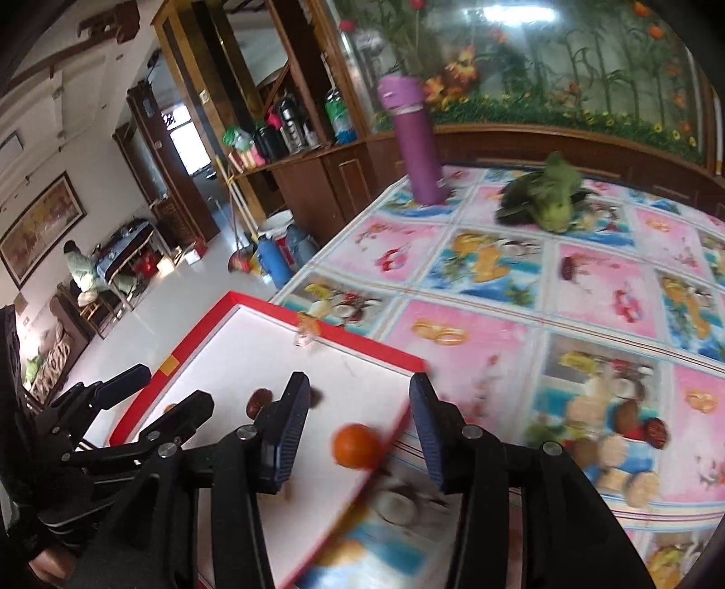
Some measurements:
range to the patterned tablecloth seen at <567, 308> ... 8.4 inches
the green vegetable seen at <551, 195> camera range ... 10.2 inches
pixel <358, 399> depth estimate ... 8.5 inches
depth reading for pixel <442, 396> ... 8.0 inches
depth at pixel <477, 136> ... 36.5 inches
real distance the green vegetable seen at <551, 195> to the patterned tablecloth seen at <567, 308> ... 5.8 inches
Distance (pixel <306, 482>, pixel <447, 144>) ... 50.0 inches
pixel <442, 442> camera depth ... 3.0 inches
